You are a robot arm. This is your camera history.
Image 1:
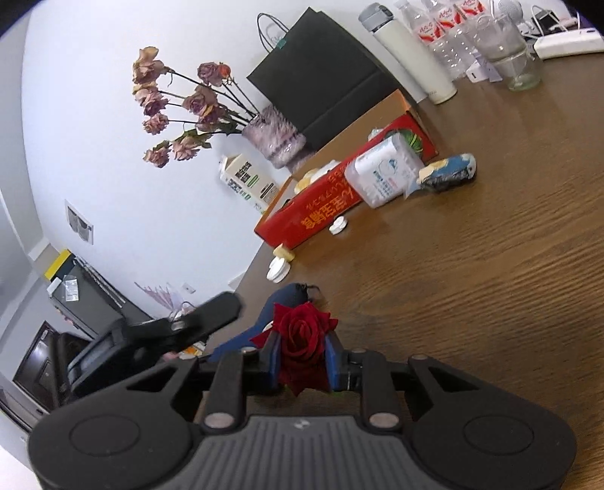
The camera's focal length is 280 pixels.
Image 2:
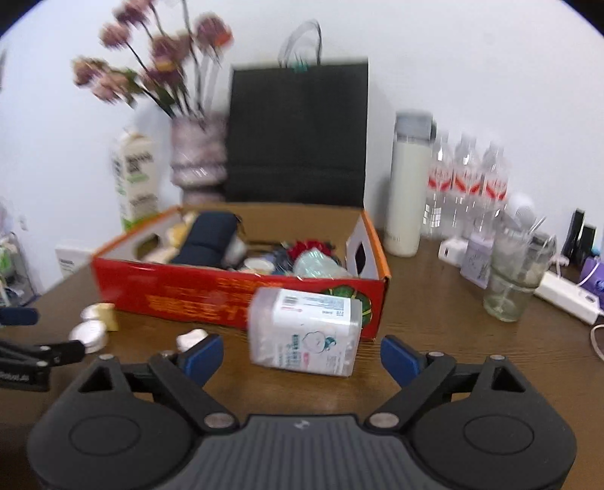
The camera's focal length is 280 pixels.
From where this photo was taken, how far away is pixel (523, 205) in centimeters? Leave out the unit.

41.9

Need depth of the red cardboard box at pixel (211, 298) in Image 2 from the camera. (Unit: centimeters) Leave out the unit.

25.2

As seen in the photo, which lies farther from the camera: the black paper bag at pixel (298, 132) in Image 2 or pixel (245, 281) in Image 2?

black paper bag at pixel (298, 132) in Image 2

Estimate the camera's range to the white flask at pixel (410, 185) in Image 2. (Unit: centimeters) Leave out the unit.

39.1

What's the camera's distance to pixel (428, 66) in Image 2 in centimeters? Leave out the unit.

40.0

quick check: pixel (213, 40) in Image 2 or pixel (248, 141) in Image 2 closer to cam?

pixel (213, 40) in Image 2

